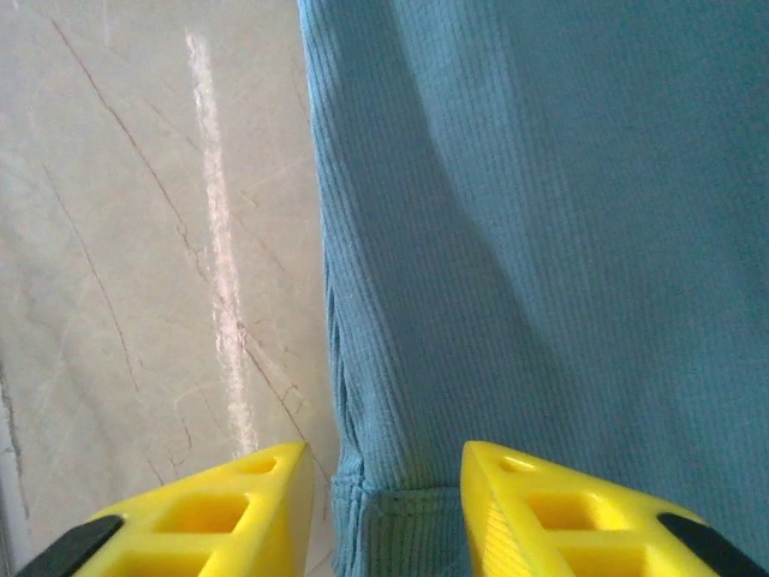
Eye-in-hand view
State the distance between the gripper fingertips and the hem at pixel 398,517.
I estimate 1.5 centimetres.
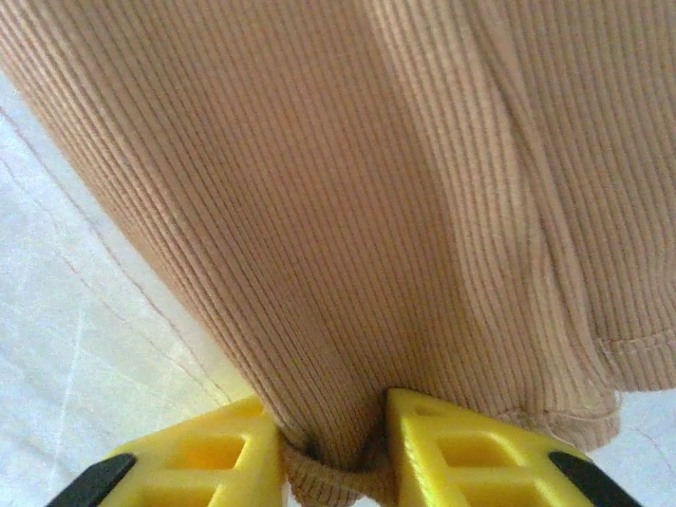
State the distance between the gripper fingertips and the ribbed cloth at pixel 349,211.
I estimate 4.7 centimetres.
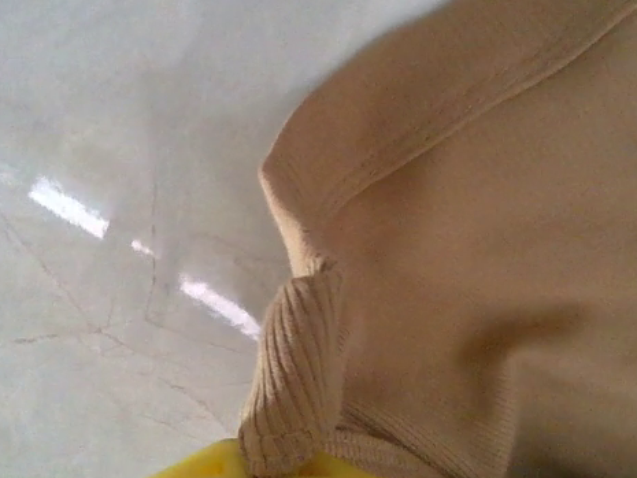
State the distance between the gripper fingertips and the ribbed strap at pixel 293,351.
I estimate 2.4 centimetres.
